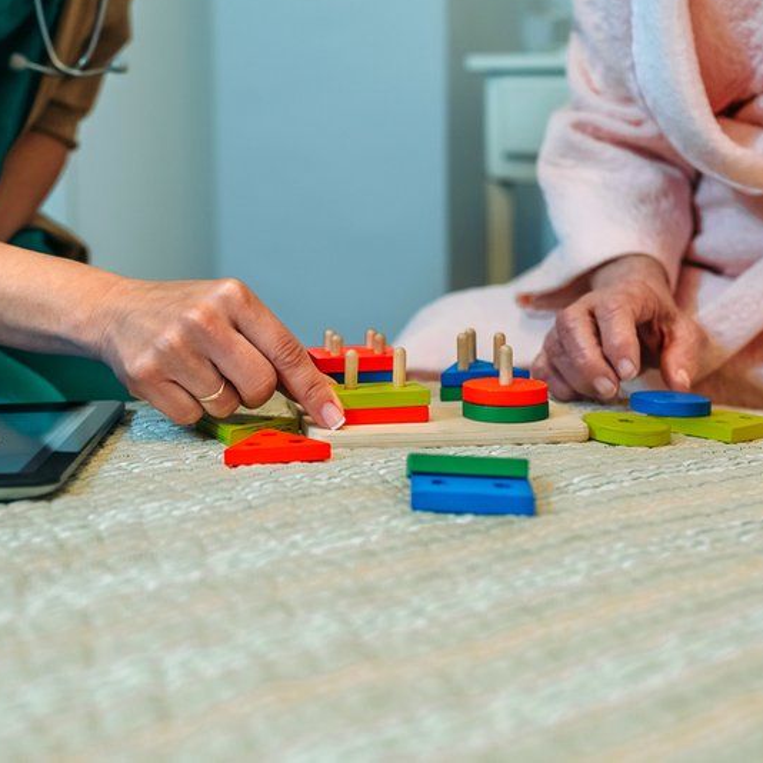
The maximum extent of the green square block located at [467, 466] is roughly 61 millimeters.
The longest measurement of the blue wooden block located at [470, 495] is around 59 millimeters.
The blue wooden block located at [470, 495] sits 905 millimeters from the camera.
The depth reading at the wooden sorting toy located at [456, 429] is 1066 millimeters.
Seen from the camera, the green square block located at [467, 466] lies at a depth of 937 millimeters.
